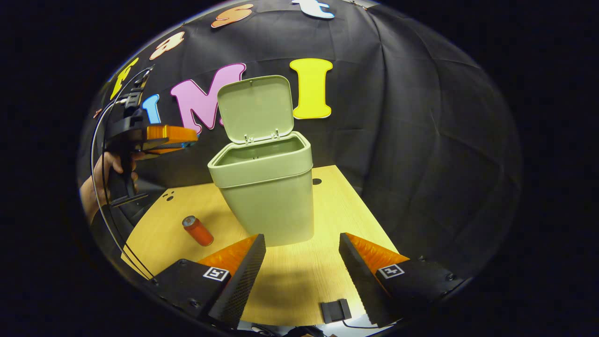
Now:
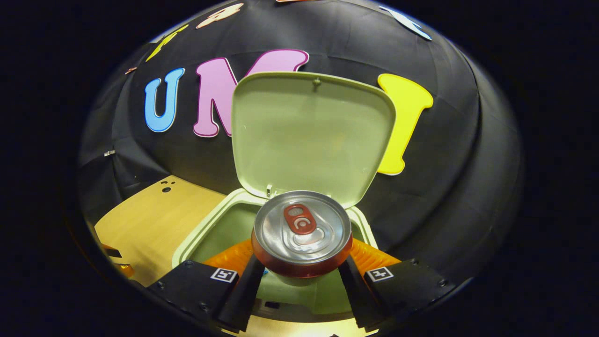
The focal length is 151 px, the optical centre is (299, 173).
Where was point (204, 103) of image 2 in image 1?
[185, 113]
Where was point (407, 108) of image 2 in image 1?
[313, 76]
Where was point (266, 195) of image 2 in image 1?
[245, 141]
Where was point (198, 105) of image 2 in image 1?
[181, 116]
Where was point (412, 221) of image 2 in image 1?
[366, 150]
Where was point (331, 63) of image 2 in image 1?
[260, 65]
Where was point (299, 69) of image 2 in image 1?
[242, 75]
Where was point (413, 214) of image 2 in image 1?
[363, 144]
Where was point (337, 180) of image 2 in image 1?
[278, 118]
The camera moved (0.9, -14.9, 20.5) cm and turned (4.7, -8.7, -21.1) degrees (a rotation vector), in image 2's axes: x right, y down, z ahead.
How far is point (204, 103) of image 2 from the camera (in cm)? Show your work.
In image 1: (185, 113)
Lens distortion: too large to triangulate
Depth by eye ≈ 35.3 cm
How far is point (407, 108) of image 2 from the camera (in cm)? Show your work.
In image 1: (313, 76)
Lens distortion: too large to triangulate
Depth by eye ≈ 26.7 cm
